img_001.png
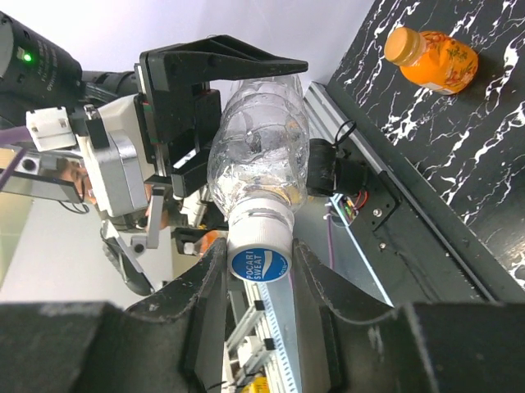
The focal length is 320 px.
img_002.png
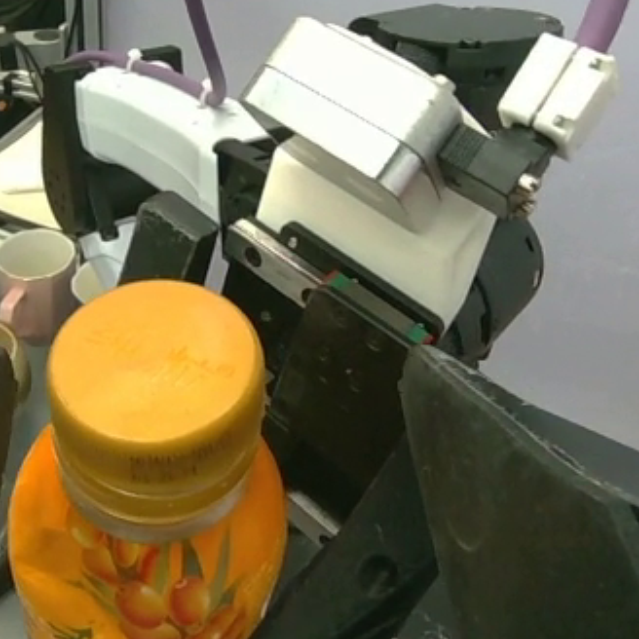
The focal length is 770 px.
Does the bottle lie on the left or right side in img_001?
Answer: Right
